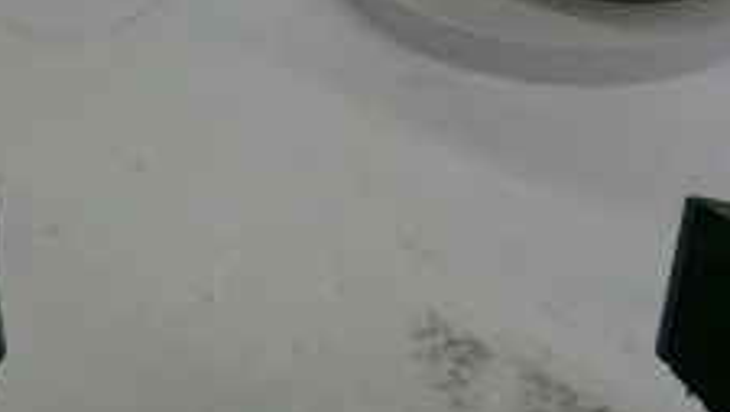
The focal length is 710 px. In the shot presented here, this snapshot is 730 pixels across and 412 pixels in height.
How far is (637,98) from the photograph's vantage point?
0.240 metres

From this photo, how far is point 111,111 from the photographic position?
0.229m

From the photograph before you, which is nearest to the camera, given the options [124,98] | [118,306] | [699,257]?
[699,257]

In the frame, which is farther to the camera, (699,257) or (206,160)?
(206,160)

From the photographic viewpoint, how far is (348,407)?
0.163 metres

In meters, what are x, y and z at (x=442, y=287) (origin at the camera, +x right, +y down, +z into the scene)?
(0.019, 0.021, 0.187)

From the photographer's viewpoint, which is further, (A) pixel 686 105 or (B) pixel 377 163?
(A) pixel 686 105

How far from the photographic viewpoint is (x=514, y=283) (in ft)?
0.620

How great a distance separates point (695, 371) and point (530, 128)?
0.141 metres

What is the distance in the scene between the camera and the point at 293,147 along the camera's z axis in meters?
0.220

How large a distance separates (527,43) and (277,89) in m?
0.083

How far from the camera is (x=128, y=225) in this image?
196 mm

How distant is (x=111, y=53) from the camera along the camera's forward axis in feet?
0.825

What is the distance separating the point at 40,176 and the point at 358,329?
110 millimetres

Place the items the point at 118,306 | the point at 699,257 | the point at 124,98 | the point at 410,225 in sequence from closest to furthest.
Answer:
the point at 699,257, the point at 118,306, the point at 410,225, the point at 124,98

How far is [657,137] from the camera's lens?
228 millimetres

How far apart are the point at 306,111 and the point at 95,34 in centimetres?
9.6

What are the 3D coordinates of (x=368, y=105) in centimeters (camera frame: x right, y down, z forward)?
(0.0, -3.3, 23.5)

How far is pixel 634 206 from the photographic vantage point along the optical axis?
209mm

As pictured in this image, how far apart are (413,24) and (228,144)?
0.081 metres

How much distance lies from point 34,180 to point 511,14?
0.167 m

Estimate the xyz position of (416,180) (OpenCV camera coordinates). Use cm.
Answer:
(1.4, -0.8, 21.2)

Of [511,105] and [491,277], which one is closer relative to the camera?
[491,277]
